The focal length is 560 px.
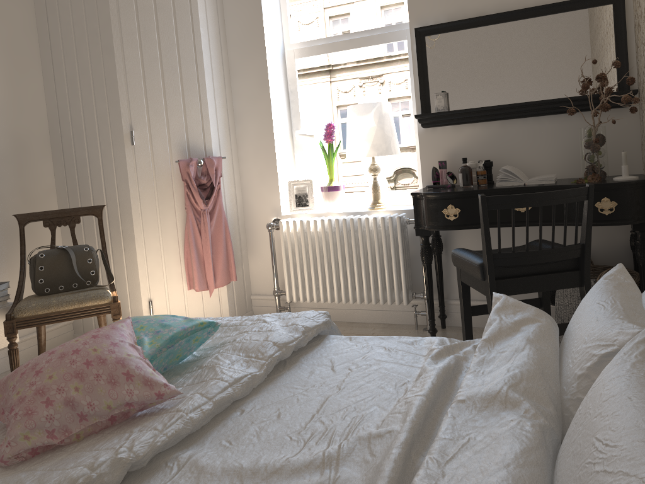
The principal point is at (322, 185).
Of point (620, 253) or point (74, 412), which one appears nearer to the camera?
point (74, 412)

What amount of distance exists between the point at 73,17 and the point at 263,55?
1167 millimetres

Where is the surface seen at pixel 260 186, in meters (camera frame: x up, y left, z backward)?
(0.00, 0.41, -3.69)

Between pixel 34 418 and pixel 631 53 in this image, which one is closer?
pixel 34 418

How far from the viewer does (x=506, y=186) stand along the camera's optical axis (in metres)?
2.79

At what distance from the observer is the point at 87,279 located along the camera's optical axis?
9.46 feet

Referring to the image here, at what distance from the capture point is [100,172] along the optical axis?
134 inches

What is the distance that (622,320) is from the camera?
42.9 inches

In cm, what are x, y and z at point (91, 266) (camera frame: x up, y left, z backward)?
(-42, 120, -289)

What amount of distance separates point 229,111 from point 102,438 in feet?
8.95

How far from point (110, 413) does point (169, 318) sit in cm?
43

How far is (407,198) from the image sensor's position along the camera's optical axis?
3544 millimetres

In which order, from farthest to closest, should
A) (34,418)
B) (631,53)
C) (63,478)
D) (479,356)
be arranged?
(631,53) → (479,356) → (34,418) → (63,478)

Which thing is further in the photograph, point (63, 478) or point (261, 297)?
point (261, 297)

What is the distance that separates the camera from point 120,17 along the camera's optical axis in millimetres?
3275

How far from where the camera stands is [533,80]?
296 cm

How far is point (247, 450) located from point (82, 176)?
2756 mm

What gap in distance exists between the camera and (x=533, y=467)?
2.77 ft

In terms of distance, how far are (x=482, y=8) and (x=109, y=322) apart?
114 inches

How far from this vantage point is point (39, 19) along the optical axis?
11.4 feet

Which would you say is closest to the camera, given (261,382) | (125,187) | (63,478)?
(63,478)

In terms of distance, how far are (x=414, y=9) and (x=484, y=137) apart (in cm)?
84

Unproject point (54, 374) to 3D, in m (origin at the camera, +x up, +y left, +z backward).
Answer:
(-0.41, 0.59, -1.22)
